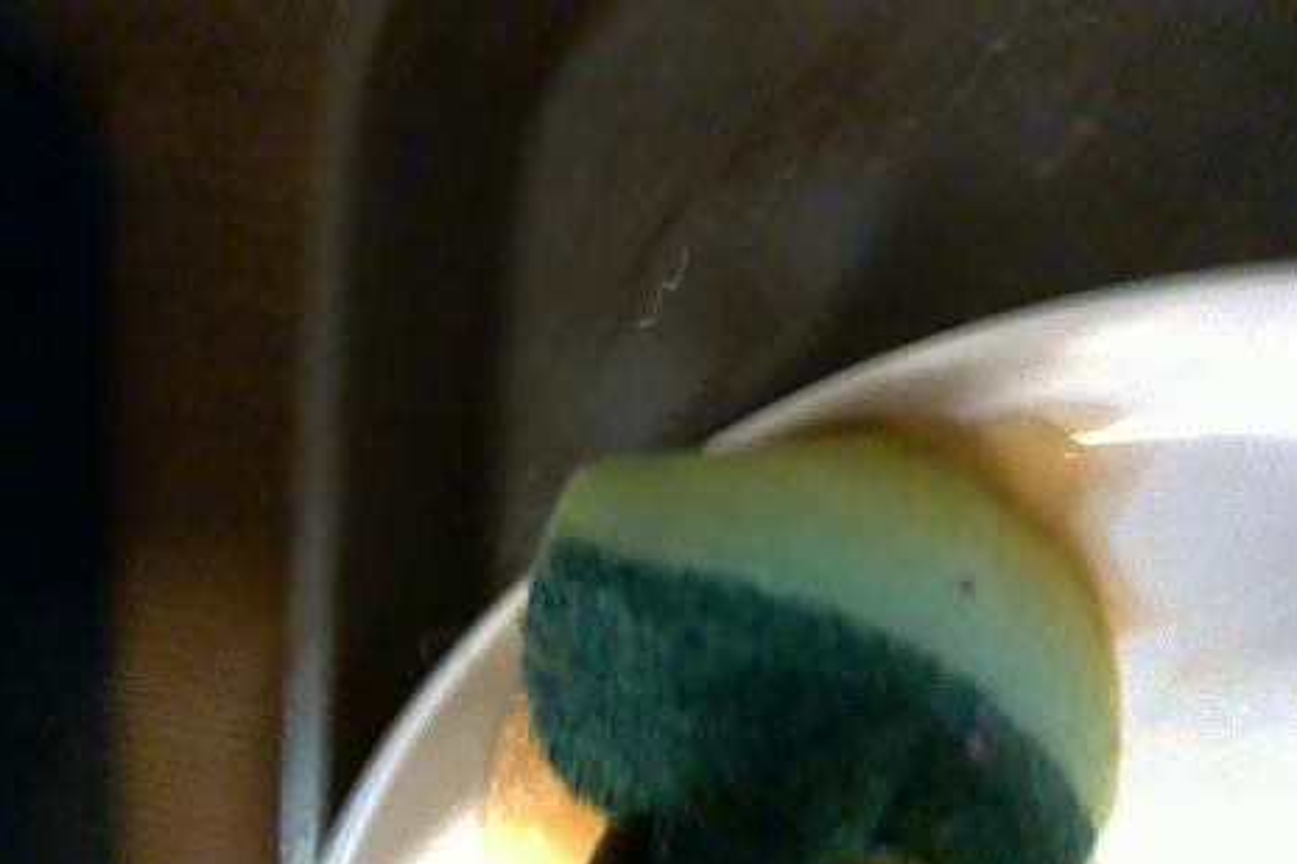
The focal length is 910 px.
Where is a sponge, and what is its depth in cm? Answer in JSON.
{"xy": [823, 672], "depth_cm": 7.4}
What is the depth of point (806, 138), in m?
0.091
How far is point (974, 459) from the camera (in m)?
0.087
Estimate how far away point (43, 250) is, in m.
0.102
